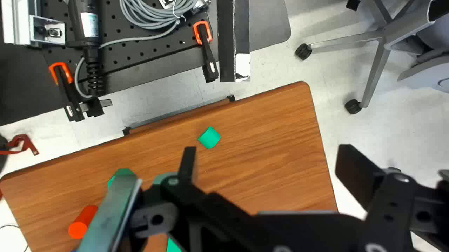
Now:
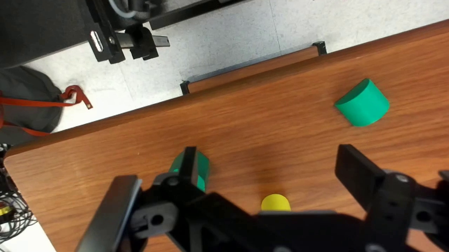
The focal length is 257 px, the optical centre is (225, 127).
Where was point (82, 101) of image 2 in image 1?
[28, 148]
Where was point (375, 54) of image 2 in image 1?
[212, 115]
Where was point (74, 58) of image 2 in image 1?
hidden
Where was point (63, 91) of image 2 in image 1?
[9, 140]
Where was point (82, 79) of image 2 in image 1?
[30, 128]
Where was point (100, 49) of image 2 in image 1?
[71, 115]
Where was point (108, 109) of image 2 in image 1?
[54, 154]
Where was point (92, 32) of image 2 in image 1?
[67, 106]
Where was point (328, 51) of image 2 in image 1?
[236, 99]
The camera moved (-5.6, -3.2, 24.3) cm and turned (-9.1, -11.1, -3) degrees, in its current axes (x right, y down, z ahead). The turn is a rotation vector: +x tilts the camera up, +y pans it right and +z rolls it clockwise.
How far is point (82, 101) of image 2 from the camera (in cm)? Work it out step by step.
In image 1: (28, 148)
Lens distortion: small
Without the rotation = (28, 148) rotated by (9.1, 11.1, 3) degrees = (98, 99)
Disparity in x = 98 - 82 = 16 px
Pixels from centre = 98 - 225 = -127 px
Depth = (focal length * move right - pixels from centre * move ahead) / disparity = (257 * (-5.6) - (-127) * 24.3) / 16 = (-1439.2 - (-3086.1)) / 16 = 1646.9 / 16 = 102.9 cm
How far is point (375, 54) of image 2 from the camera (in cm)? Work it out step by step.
In image 1: (212, 115)
Lens distortion: small
Without the rotation = (212, 115) rotated by (9.1, 11.1, 3) degrees = (264, 74)
Disparity in x = 264 - 375 = -111 px
Pixels from centre = 264 - 225 = 39 px
Depth = (focal length * move right - pixels from centre * move ahead) / disparity = (257 * (-5.6) - 39 * 24.3) / (-111) = (-1439.2 - 947.7) / (-111) = -2386.9 / (-111) = 21.5 cm
